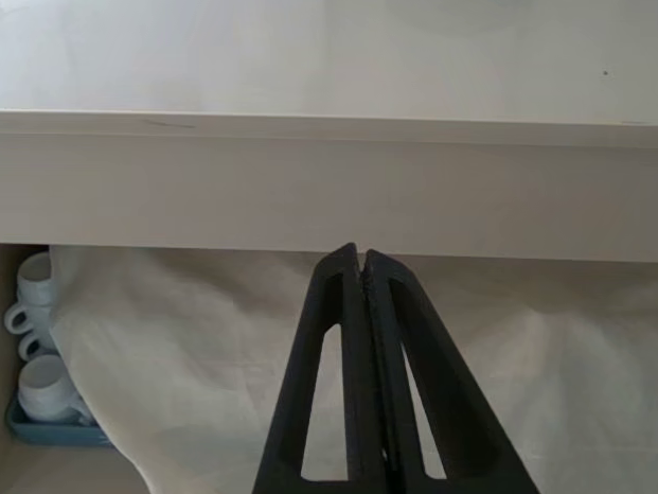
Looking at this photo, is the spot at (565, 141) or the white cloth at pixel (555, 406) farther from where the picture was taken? the white cloth at pixel (555, 406)
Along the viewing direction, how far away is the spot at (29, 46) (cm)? approximately 45.3 centimeters
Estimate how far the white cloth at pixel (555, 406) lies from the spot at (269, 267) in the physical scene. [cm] approximately 31.2 centimeters
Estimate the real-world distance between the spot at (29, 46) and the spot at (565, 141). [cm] approximately 33.9 centimeters
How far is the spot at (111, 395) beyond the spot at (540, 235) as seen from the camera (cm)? approximately 27.0 centimeters
